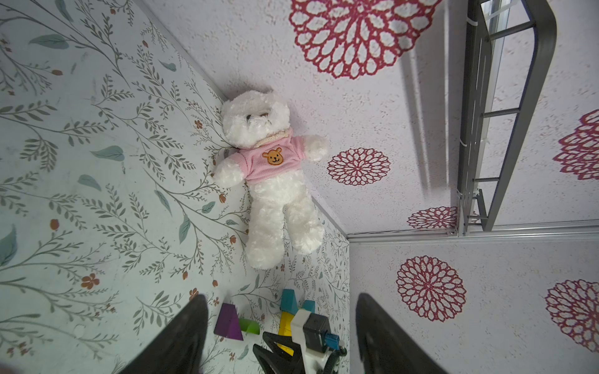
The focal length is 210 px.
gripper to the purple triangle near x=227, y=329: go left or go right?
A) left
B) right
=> A
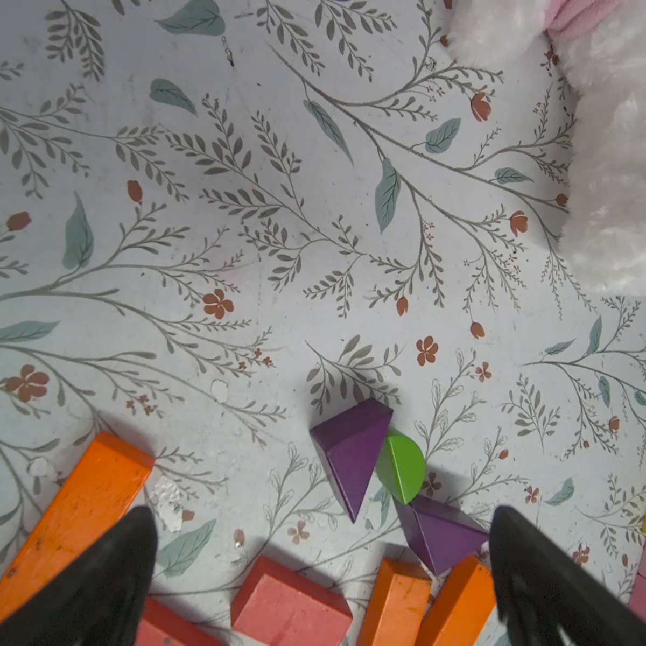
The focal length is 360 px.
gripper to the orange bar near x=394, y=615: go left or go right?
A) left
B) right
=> B
